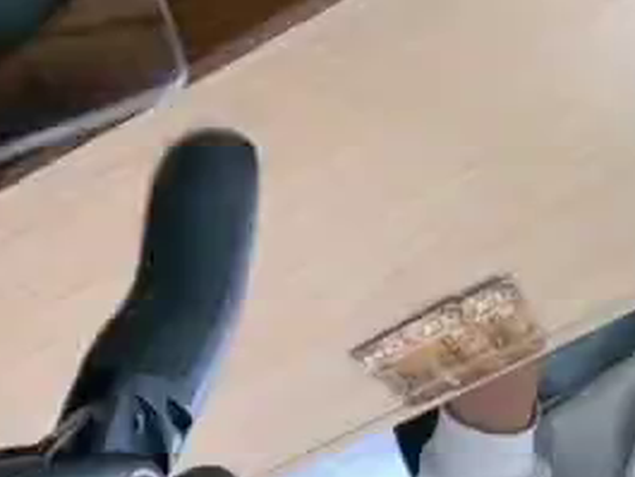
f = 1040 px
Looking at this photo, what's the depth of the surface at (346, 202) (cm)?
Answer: 41.2 centimetres
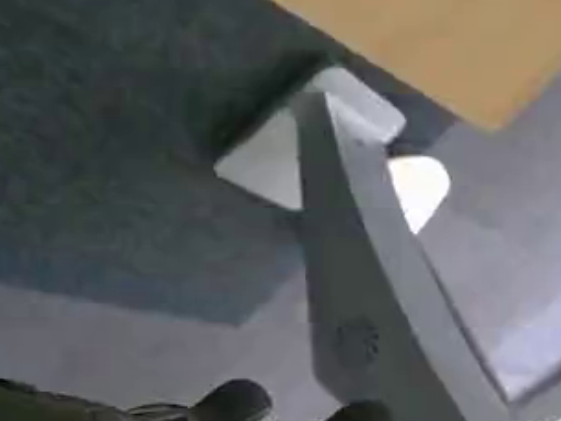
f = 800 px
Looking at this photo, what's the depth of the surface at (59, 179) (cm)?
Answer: 157.1 centimetres
